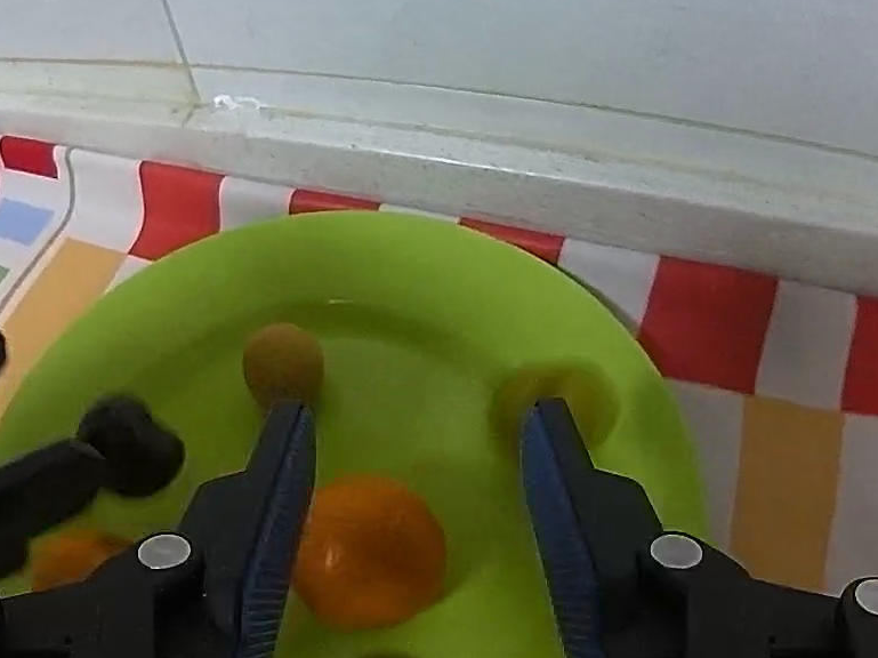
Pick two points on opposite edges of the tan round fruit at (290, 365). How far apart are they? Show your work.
Physical size ≈ 2.6 cm
Opposite edges: (242, 371), (324, 361)
Apparent size = sqrt((324 - 242)^2 + (371 - 361)^2) = 83 px
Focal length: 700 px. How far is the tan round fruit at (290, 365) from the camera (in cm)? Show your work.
Distance = focal length * physical size / apparent size = 700 * 2.6 / 83 = 21.9 cm
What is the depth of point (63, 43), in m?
0.273
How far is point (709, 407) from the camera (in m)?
0.208
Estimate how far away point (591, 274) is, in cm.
23.3
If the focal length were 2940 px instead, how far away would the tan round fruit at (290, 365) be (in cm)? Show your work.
Distance = focal length * physical size / apparent size = 2940 * 2.6 / 83 = 92.1 cm
